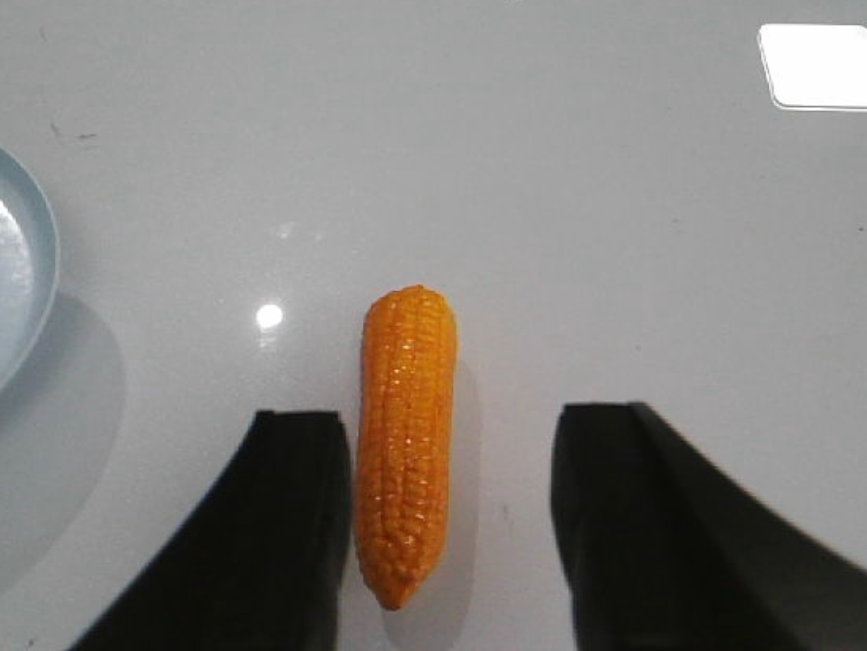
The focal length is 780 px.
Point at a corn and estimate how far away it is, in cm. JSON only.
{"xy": [411, 342], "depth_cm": 34.3}
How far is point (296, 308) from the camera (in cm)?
40.5
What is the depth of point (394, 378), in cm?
33.5
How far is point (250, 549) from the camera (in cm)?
8.5
